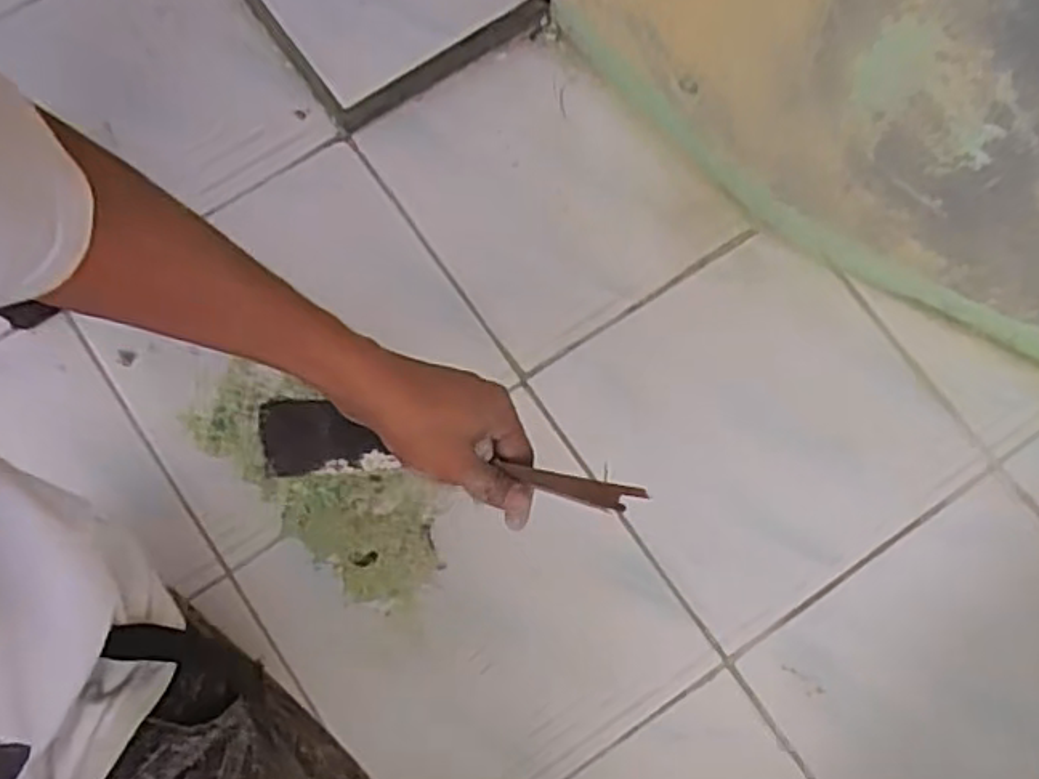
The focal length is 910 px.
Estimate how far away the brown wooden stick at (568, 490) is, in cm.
55.1
